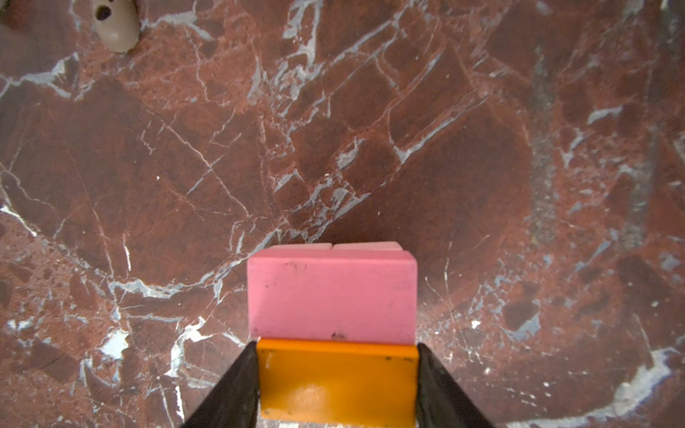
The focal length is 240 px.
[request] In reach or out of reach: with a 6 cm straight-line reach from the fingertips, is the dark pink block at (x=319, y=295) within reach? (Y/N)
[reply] Y.
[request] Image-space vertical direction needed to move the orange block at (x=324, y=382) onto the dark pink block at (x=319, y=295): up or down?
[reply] up
